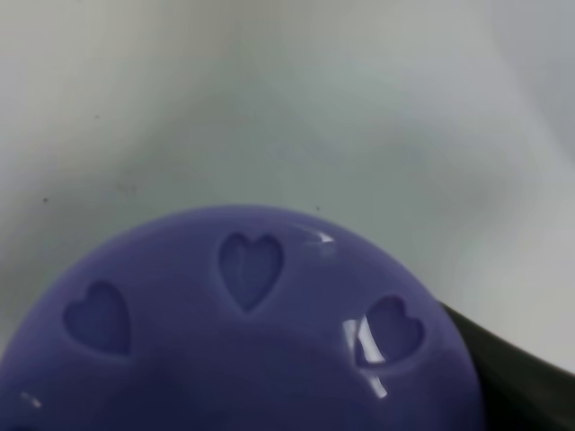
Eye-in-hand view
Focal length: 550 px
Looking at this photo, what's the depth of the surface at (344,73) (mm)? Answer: Approx. 192 mm
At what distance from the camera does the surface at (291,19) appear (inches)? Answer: Approx. 7.6 in
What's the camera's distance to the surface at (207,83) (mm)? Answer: Approx. 186 mm
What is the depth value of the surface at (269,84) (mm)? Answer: Approx. 189 mm
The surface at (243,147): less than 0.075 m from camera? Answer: No
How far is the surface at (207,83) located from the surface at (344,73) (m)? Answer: Approx. 0.048 m
